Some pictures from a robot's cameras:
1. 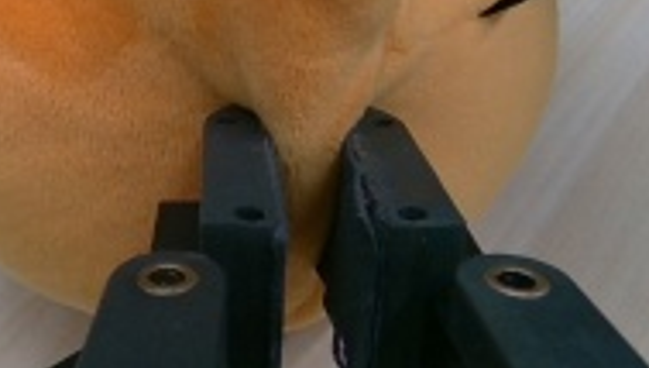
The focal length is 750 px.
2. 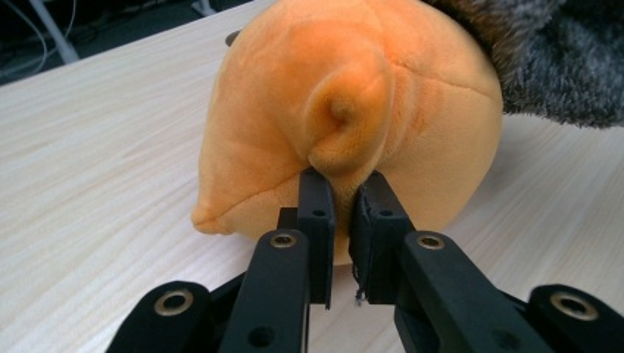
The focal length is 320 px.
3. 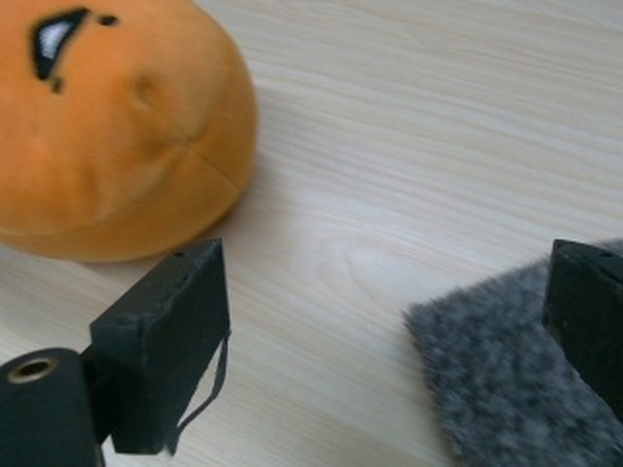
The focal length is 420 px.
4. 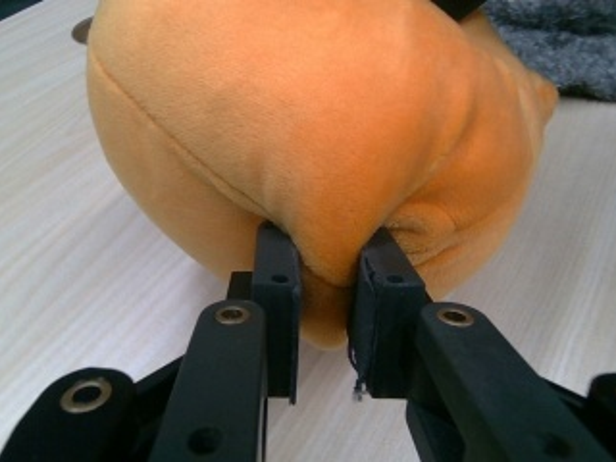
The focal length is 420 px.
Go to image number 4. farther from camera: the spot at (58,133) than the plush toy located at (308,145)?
Yes.
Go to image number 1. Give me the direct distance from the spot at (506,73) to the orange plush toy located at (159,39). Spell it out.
Six centimetres.
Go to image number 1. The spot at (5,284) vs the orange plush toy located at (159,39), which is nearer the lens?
The orange plush toy located at (159,39).
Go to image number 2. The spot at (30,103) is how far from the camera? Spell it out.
Twenty-seven centimetres.
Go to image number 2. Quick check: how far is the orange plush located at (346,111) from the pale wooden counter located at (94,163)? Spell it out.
Twenty-one centimetres.
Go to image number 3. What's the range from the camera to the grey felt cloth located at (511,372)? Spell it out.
Fifteen centimetres.
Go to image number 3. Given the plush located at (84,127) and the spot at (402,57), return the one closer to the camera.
The plush located at (84,127).
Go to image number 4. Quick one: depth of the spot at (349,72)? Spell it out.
Ten centimetres.
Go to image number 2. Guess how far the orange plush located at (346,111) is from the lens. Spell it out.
Ten centimetres.
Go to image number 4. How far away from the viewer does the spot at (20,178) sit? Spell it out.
Twenty-three centimetres.
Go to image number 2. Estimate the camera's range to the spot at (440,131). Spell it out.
Twelve centimetres.
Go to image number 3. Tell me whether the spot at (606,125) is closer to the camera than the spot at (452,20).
Yes.
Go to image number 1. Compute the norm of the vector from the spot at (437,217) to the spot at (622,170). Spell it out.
Nineteen centimetres.
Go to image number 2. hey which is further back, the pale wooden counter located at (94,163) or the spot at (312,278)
The pale wooden counter located at (94,163).
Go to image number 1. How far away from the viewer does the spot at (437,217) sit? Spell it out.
Eight centimetres.
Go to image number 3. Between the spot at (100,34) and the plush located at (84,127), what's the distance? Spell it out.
Three centimetres.
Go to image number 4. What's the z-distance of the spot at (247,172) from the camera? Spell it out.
Nine centimetres.
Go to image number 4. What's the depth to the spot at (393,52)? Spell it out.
Nine centimetres.
